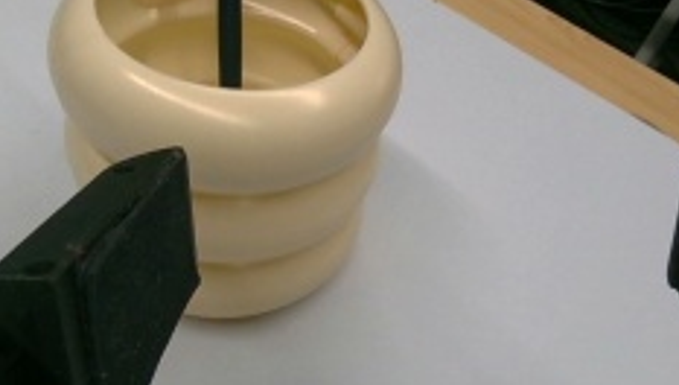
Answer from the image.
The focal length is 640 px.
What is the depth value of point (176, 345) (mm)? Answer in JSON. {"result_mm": 219}
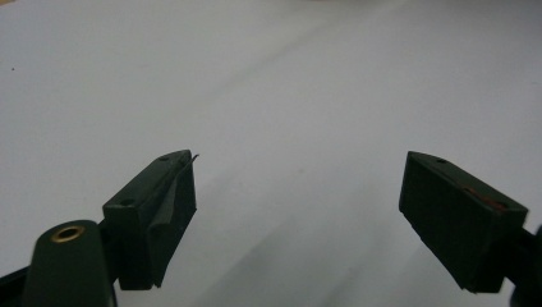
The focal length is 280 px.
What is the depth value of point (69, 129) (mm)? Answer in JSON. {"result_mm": 178}
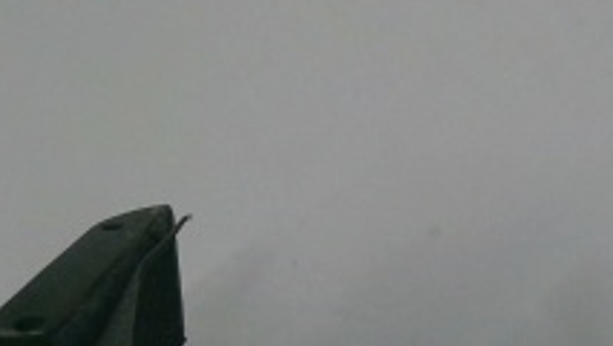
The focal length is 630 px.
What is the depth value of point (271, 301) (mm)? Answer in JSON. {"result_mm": 142}
